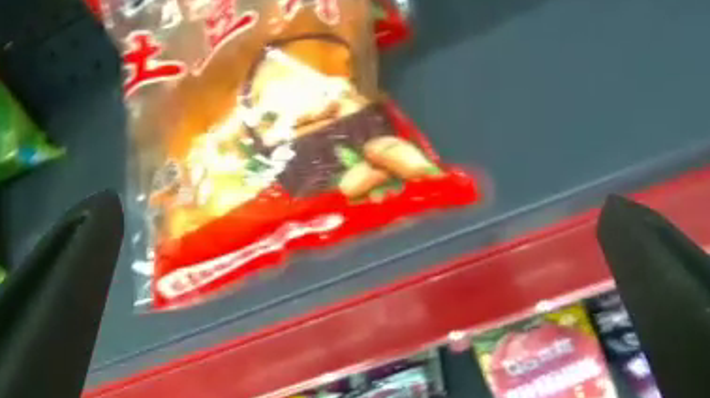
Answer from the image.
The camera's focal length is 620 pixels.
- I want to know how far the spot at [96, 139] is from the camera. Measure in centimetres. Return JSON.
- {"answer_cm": 45.7}
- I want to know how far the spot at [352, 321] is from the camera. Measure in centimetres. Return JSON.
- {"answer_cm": 28.7}
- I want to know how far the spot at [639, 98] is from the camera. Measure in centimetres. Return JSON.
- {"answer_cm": 29.4}
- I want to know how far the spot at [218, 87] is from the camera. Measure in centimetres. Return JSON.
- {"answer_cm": 30.2}
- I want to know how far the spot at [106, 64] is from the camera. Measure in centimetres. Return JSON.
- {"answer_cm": 49.0}
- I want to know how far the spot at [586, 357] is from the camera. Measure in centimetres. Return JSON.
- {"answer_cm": 60.3}
